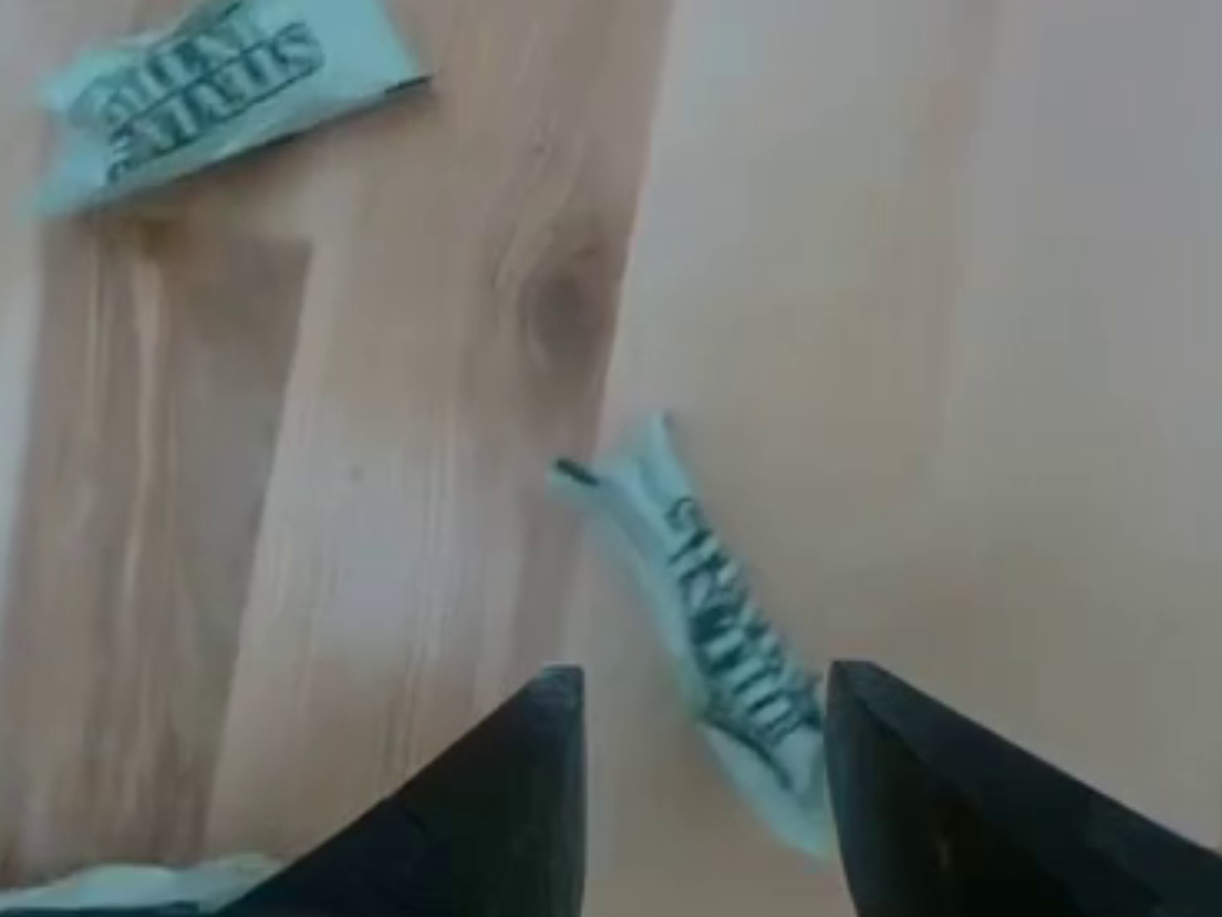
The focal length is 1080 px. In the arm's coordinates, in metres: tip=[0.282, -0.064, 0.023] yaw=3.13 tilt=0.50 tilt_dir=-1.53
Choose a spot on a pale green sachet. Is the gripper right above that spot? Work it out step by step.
Pale green sachet: pixel (748, 686)
Going straight down, the gripper lands at: (707, 709)
Gap right in the image ≈ 0.005 m
Gap up in the image ≈ 0.003 m
Image right, in the arm's axes = (cos(yaw), sin(yaw)) = (cos(3.13), sin(3.13)) = (-1.000, 0.012)
Image up, in the arm's axes = (-sin(yaw), cos(yaw)) = (-0.012, -1.000)
Move = gap right × image right + gap up × image up = 0.005 × (-1.000, 0.012) + 0.003 × (-0.012, -1.000) = (-0.005, -0.003) m
Target = tip + move = (0.282, -0.064) + (-0.005, -0.003) = (0.277, -0.067) m
Length of the move = √((-0.005)² + (-0.003)²) = 0.006 m
Lined up (within 0.02 m)? 0.006 < 0.02, so yes
